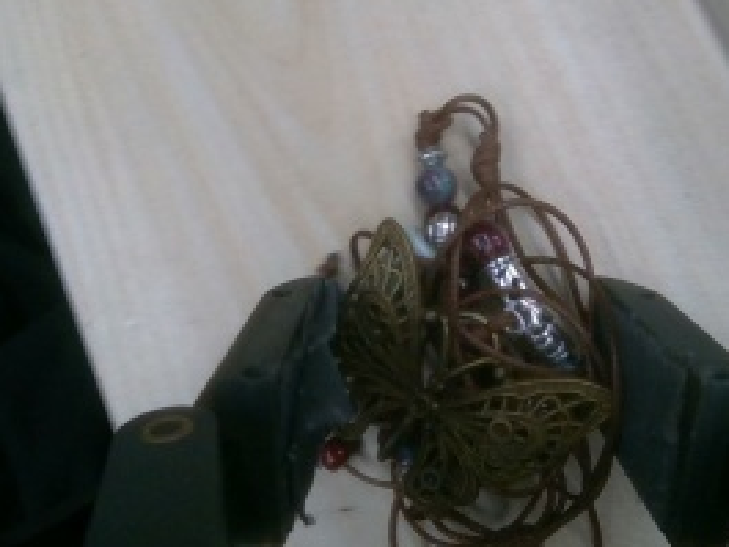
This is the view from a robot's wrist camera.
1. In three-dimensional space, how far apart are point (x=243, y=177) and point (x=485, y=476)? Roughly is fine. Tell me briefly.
Around 7 cm, point to point.
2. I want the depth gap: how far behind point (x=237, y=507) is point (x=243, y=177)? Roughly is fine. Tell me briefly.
5 cm, approximately.
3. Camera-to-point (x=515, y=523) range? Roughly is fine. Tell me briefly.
Looks like 9 cm.
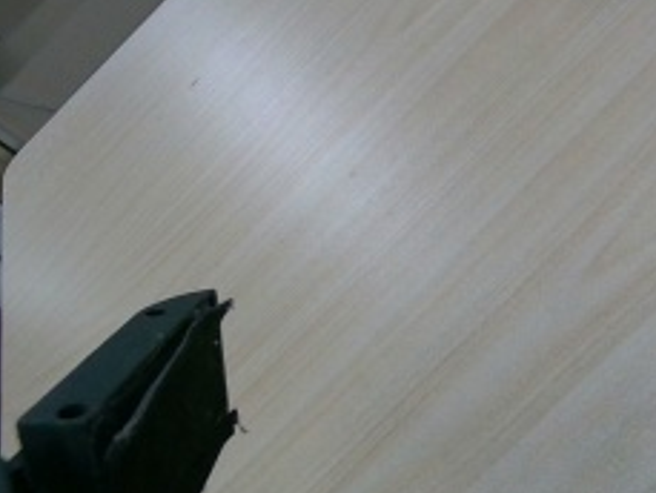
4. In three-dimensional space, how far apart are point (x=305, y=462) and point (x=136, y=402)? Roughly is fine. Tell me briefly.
Around 12 cm, point to point.
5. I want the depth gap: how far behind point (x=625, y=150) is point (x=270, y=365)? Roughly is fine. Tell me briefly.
4 cm, approximately.
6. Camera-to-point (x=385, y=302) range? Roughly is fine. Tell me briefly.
Looks like 21 cm.
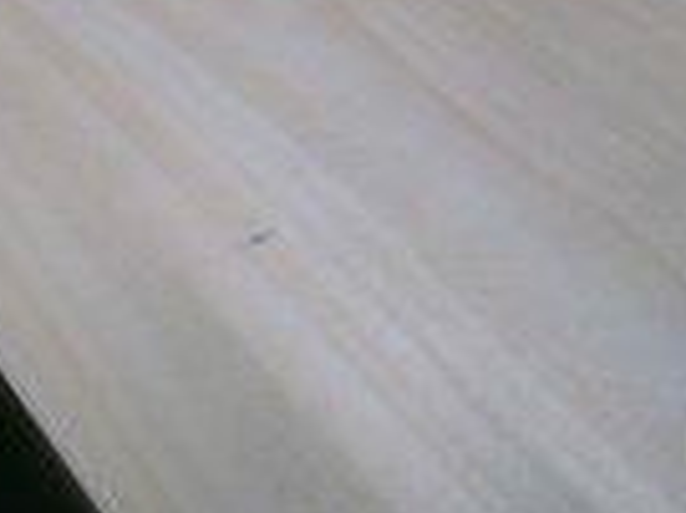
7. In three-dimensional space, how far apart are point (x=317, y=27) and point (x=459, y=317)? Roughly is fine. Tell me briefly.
Around 5 cm, point to point.
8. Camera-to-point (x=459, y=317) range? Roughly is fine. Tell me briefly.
Looks like 15 cm.
